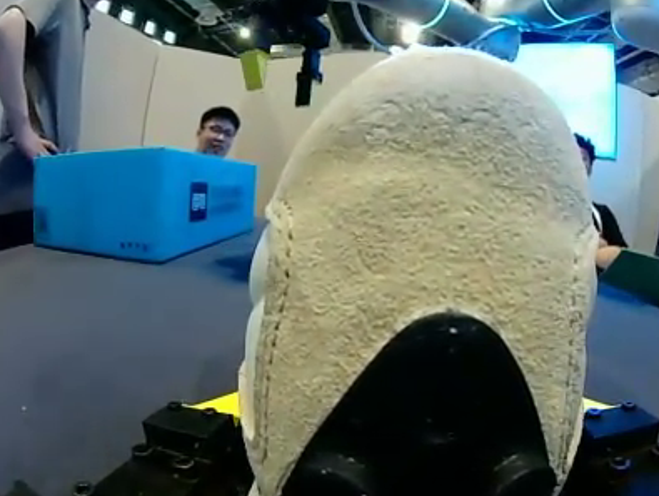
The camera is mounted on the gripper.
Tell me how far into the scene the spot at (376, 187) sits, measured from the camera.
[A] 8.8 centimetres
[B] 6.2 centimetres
B
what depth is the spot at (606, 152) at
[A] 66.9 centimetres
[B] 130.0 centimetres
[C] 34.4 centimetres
B
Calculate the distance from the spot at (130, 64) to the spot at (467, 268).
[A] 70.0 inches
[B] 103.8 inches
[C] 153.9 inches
B
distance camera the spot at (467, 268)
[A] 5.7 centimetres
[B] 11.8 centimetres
A
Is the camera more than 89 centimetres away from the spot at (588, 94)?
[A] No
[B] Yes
B
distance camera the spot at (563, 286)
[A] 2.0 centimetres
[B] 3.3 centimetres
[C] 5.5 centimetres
C
